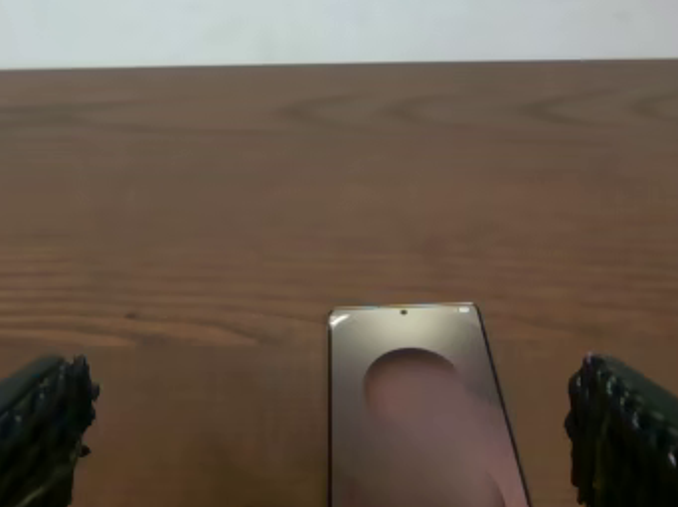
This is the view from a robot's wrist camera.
Please say whether the phone at column 426, row 464 lies to the right of the robot's hand.
Answer:
Yes.
how far ahead along the gripper direction is the phone at column 426, row 464
(in centimeters) A rough figure will do.
Answer:
12 centimetres.
up or down in the cam view to aim at the phone at column 426, row 464
Answer:
Down.
